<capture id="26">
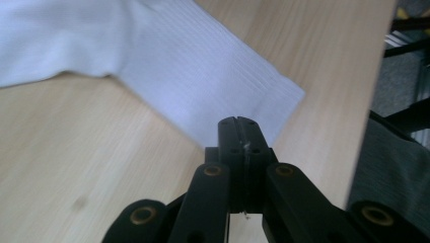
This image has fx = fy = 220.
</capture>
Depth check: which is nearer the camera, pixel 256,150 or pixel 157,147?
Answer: pixel 256,150
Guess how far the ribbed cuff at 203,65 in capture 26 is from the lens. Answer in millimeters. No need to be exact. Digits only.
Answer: 143
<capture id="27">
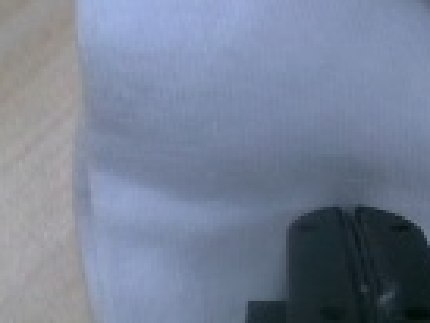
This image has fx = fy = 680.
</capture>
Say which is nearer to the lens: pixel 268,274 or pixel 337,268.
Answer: pixel 337,268
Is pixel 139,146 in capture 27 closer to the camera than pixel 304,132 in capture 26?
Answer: yes
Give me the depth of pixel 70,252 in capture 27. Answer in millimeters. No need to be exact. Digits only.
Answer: 116
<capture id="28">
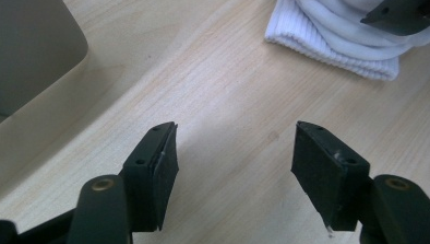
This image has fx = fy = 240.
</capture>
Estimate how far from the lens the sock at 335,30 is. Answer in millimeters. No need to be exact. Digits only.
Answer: 125
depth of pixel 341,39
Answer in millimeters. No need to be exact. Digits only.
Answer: 128
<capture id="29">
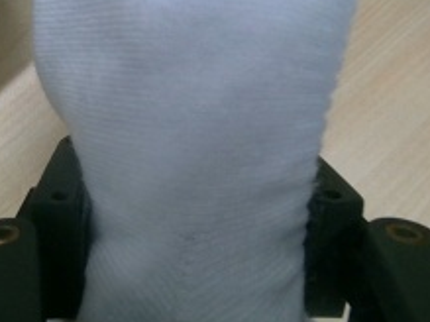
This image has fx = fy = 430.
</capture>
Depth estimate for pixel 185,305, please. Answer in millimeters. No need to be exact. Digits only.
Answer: 72
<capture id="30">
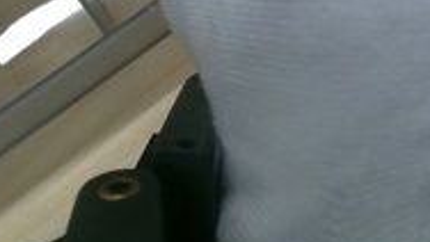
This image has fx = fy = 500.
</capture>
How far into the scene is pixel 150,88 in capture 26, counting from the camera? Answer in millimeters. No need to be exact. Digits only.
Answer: 133
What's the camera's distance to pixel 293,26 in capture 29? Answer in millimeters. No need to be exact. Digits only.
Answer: 70
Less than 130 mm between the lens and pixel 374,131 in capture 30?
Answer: yes
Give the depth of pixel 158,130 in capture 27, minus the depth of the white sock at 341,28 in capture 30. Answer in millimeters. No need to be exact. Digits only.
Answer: 34
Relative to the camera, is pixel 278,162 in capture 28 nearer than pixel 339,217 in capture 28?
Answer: no
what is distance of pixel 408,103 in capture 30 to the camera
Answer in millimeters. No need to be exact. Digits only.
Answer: 67
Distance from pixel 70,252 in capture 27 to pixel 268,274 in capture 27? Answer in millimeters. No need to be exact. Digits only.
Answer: 35
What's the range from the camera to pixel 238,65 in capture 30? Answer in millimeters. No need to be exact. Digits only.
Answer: 73
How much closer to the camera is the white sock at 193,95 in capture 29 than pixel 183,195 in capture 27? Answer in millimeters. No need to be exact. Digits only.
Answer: 34
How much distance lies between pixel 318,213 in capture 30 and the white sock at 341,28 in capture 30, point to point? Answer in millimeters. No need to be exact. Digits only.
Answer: 27
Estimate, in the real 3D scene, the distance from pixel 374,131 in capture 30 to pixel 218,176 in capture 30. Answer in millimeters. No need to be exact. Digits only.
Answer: 27
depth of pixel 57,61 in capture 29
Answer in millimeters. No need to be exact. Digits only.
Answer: 71
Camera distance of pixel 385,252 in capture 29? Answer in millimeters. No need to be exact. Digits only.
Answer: 72
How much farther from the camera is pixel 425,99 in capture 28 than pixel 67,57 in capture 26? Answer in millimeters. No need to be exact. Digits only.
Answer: 24
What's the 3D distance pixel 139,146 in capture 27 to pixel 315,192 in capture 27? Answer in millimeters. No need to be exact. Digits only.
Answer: 27
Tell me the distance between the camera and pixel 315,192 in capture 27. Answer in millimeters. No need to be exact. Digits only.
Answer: 102
